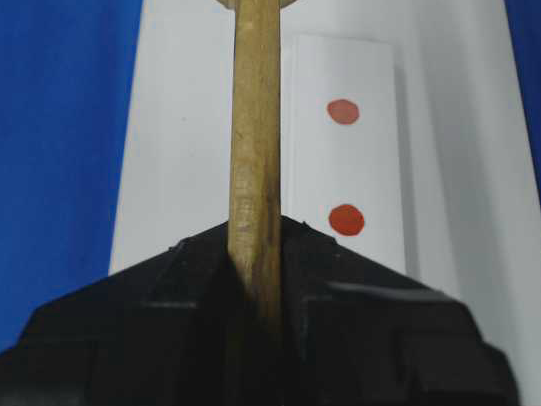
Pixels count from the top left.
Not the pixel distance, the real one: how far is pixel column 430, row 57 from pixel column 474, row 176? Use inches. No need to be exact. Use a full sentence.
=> Pixel column 474, row 176 lies at a distance from pixel column 430, row 57 of about 3 in.
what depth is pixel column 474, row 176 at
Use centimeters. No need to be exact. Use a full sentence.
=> The estimated depth of pixel column 474, row 176 from the camera is 37 cm.
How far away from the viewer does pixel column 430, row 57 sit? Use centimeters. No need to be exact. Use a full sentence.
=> The range from the camera to pixel column 430, row 57 is 40 cm.
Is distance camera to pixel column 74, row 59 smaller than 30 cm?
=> No.
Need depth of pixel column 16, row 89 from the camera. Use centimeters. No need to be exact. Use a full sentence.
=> Relative to the camera, pixel column 16, row 89 sits at a depth of 36 cm.
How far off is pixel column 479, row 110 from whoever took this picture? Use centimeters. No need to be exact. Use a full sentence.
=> In this image, the depth of pixel column 479, row 110 is roughly 39 cm.
